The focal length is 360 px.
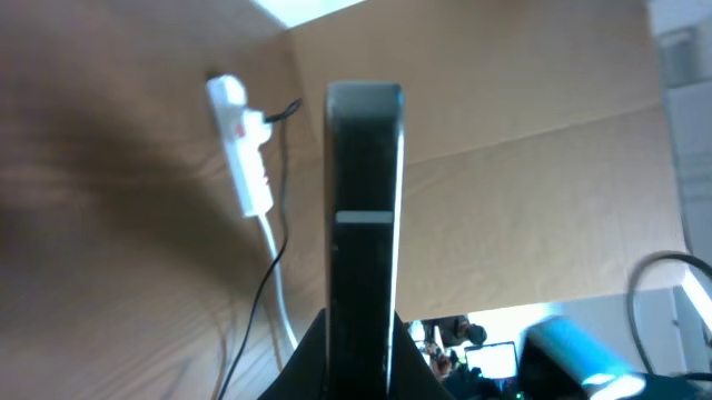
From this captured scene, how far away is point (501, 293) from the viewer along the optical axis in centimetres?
91.2

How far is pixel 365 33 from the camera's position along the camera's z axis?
897 millimetres

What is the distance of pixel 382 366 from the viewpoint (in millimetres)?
61

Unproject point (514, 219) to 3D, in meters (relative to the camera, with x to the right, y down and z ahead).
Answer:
(0.381, 0.046, 0.884)

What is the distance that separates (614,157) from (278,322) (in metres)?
0.80

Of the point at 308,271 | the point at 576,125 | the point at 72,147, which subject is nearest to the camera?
the point at 72,147

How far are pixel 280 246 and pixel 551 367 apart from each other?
0.53 m

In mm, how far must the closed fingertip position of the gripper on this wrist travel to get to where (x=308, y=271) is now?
657

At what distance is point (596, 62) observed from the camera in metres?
0.79

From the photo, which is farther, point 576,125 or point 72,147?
point 576,125

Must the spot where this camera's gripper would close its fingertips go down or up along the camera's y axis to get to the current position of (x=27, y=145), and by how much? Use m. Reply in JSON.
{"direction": "up", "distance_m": 0.075}

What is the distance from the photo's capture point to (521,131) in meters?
0.85

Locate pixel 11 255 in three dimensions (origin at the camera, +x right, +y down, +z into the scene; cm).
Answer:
(-23.7, 3.7, 24.5)

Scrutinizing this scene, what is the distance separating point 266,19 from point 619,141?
83.2 centimetres

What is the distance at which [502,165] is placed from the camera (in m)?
0.87

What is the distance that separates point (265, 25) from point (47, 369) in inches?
28.78

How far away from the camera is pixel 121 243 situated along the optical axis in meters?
0.33

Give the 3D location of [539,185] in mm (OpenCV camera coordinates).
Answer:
(430, -37, 859)

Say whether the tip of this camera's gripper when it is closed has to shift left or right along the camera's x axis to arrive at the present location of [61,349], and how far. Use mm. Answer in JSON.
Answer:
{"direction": "left", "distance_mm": 217}

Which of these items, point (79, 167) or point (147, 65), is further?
point (147, 65)

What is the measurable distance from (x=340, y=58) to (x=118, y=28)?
60.6 cm

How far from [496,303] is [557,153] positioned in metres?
0.40

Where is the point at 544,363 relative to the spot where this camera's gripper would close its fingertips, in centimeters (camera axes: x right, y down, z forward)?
(8.6, 4.1, 6.9)

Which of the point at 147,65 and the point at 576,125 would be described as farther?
the point at 576,125

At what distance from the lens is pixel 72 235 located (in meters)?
0.29

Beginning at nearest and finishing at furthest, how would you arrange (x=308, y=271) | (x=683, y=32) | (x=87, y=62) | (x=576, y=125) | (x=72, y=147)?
(x=72, y=147) < (x=87, y=62) < (x=308, y=271) < (x=576, y=125) < (x=683, y=32)

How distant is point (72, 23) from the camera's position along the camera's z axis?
0.33 meters
